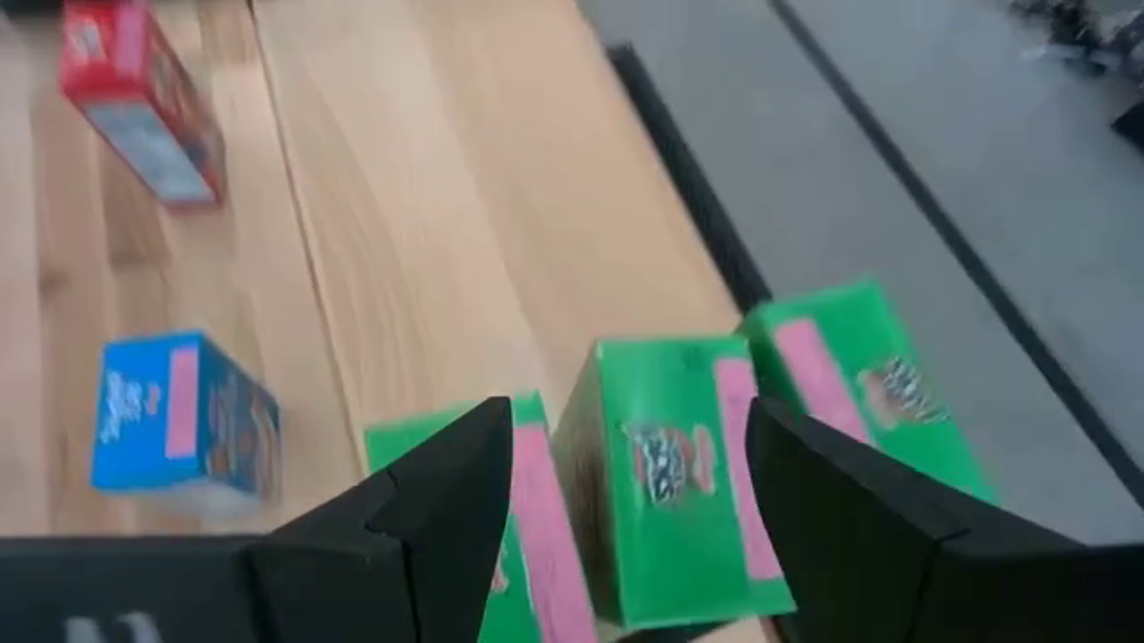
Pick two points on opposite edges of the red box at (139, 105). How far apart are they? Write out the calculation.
Physical size ~ 7.3 cm
Edge pixels: (98, 130), (189, 76)
Size in the image = sqrt((189 - 98)**2 + (130 - 76)**2) = 106 px
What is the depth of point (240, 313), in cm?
41.8
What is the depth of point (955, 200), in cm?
175.9
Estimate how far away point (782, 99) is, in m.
1.822
